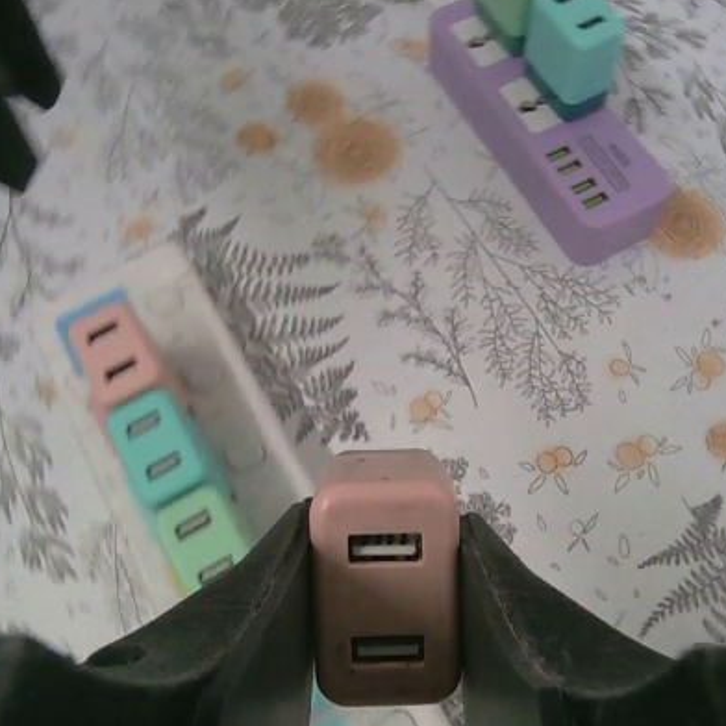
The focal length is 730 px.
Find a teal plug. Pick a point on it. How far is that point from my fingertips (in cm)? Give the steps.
Where the fingertips would meet: at (389, 526), depth ≈ 14.9 cm
Teal plug: at (576, 28), depth ≈ 31.4 cm
Ahead = object depth - fingertip depth = 31.4 - 14.9 = 16.5 cm
Right of the fingertips ≈ 7.9 cm
Down from the fingertips ≈ -19.4 cm
Total distance = √(ahead² + right² + down²) = √(16.5² + 7.9² + (-19.4)²) = 26.7 cm
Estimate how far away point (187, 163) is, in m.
0.392
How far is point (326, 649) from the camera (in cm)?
12.6
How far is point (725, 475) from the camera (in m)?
0.319
